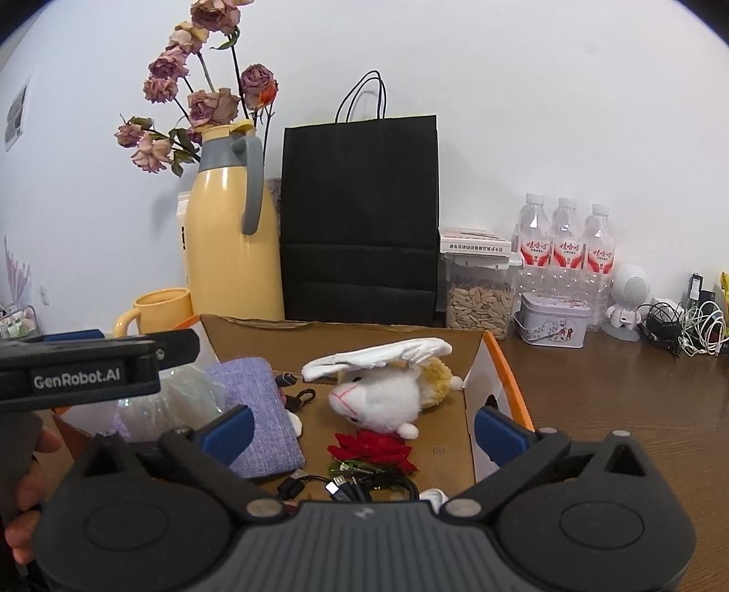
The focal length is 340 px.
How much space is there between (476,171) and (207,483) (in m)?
0.60

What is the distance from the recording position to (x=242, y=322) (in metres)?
0.36

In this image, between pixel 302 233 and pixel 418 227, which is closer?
pixel 418 227

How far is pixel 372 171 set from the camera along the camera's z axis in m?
0.47

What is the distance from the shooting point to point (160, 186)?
2.230 ft

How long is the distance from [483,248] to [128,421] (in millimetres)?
426

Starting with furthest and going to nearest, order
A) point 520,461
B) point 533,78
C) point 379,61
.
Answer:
1. point 379,61
2. point 533,78
3. point 520,461

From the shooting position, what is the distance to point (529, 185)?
505 millimetres

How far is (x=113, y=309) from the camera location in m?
0.87

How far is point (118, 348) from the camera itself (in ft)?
0.36

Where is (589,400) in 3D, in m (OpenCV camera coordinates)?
(0.252, 0.082, 0.316)

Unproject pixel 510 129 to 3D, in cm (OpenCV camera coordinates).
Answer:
(25.3, -34.8, 47.6)

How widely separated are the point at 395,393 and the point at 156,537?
186mm

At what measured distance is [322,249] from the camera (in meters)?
0.52

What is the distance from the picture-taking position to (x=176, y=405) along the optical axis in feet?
0.54

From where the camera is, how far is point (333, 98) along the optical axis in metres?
0.53

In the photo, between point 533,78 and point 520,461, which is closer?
point 520,461

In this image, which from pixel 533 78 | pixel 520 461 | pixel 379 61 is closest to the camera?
pixel 520 461

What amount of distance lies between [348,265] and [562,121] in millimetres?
470

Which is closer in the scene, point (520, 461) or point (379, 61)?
point (520, 461)

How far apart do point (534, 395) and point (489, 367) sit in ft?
0.33

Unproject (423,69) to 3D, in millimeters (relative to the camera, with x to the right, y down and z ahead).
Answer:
(105, -465, 470)

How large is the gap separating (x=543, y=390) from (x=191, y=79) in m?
0.93
